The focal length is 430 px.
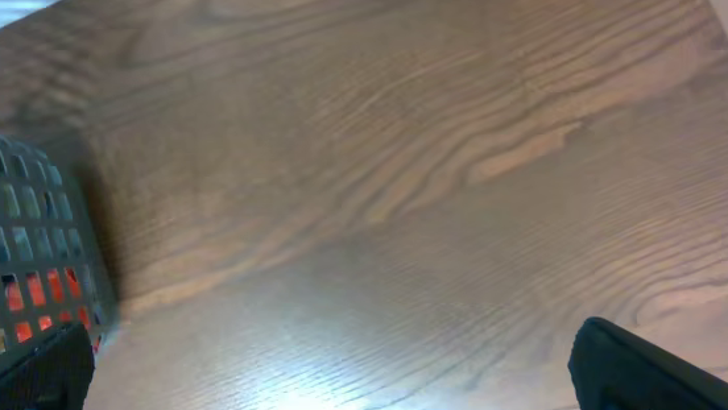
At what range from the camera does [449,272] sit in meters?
0.415

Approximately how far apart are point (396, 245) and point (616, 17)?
0.304m

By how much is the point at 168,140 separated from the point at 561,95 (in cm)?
39.3

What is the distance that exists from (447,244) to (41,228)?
0.356 metres

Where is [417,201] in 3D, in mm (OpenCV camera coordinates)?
(51, -4, 419)

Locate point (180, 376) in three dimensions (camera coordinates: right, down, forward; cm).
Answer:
(-18.5, 17.2, 41.9)

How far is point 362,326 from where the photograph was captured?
41.6 cm

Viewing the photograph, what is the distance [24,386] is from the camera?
69mm

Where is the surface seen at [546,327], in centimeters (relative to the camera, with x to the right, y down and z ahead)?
(17.0, 11.5, 41.0)

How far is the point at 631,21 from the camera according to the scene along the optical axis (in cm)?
42.0

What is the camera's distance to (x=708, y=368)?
0.404m

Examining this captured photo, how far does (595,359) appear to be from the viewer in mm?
86

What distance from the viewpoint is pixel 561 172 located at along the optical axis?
41.6cm

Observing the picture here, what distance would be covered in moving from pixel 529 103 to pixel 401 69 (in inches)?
5.02

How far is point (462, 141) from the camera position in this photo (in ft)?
1.379

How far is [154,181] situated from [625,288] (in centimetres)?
46.9

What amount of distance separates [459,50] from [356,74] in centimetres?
10.3

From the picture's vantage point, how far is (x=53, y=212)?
0.359 metres
